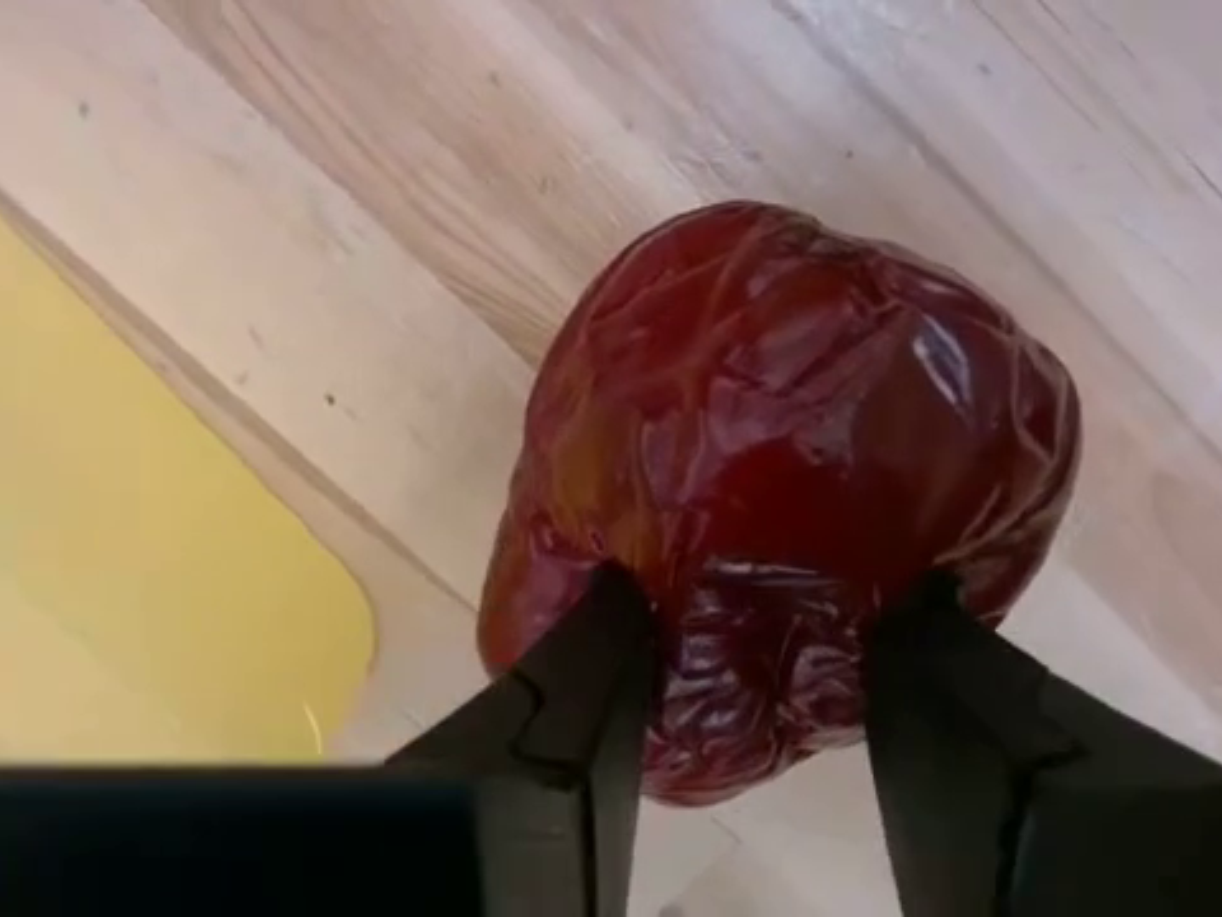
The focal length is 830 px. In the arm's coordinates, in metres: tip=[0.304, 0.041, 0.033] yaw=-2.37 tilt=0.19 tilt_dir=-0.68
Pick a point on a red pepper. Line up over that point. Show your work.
Red pepper: pixel (803, 436)
Going straight down, the gripper lands at: (750, 600)
Error right in the image ≈ 0.004 m
Error up in the image ≈ 0.024 m
Image right, in the arm's axes = (cos(yaw), sin(yaw)) = (cos(-2.37), sin(-2.37)) = (-0.717, -0.697)
Image up, in the arm's axes = (-sin(yaw), cos(yaw)) = (0.697, -0.717)
Move = error right × image right + error up × image up = 0.004 × (-0.717, -0.697) + 0.024 × (0.697, -0.717) = (0.014, -0.020) m
Target = tip + move = (0.304, 0.041) + (0.014, -0.020) = (0.318, 0.021) m
Length of the move = √(0.014² + (-0.020)²) = 0.024 m
Lined up to begin with (within 0.02 m)? 0.024 ≥ 0.02, so no
